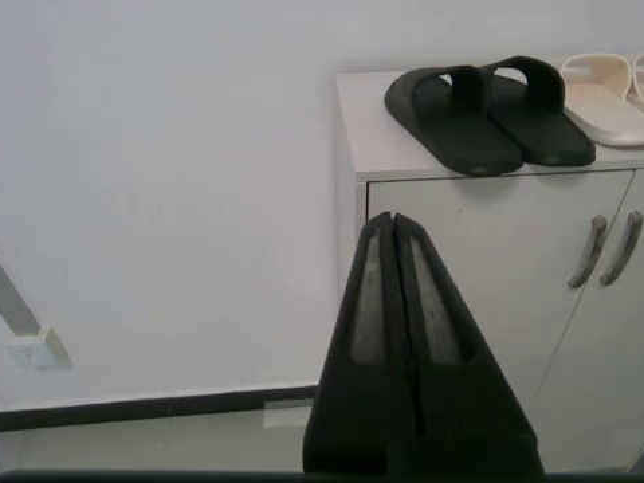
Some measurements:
Query: Point to a white cabinet. It may not be in the frame, in which case answer "none".
Result: (x=493, y=290)
